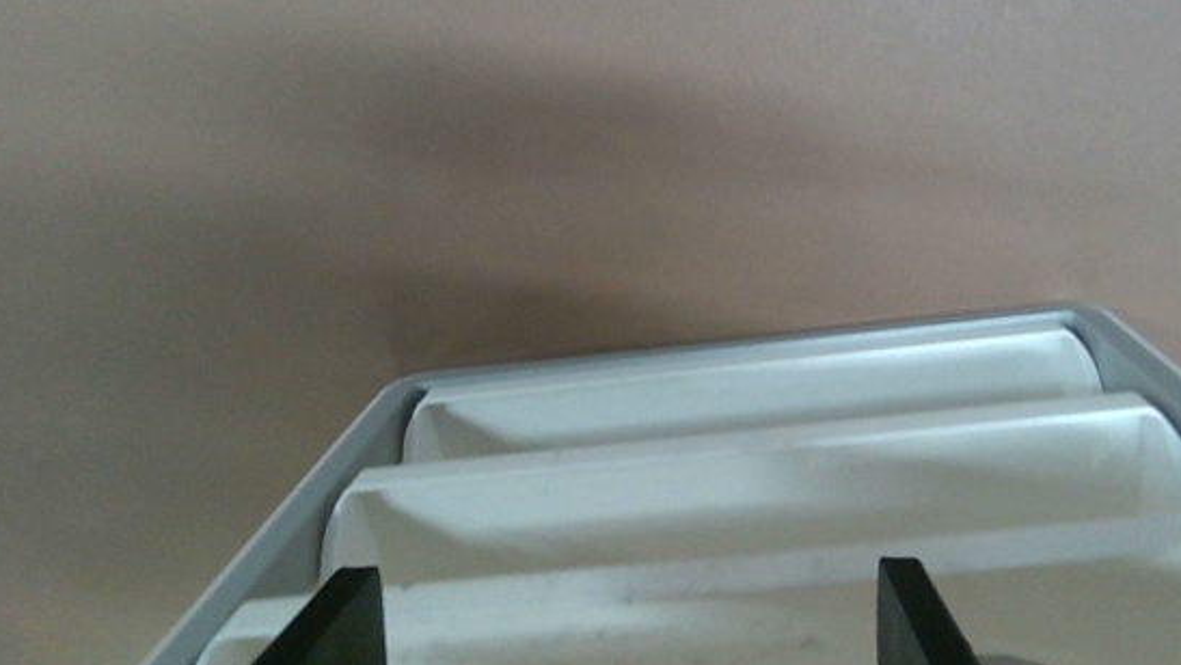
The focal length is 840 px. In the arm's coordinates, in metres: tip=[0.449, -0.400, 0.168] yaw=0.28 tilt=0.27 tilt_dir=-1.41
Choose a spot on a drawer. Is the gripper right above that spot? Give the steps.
Drawer: pixel (810, 646)
Where the gripper would land: (673, 269)
Offset right in the picture ≈ 0.036 m
Offset up in the picture ≈ -0.032 m
Picture right, in the arm's axes = (cos(yaw), sin(yaw)) = (cos(0.28), sin(0.28)) = (0.961, 0.276)
Picture up, in the arm's axes = (-sin(yaw), cos(yaw)) = (-0.276, 0.961)
Move = offset right · picture right + offset up · picture up = 0.036 · (0.961, 0.276) + (-0.032) · (-0.276, 0.961) = (0.043, -0.021) m
New position = tip + move = (0.449, -0.400) + (0.043, -0.021) = (0.492, -0.421) m
Distance to move = √(0.043² + (-0.021)²) = 0.048 m
Lined up (within 0.02 m)? 0.048 ≥ 0.02, so no
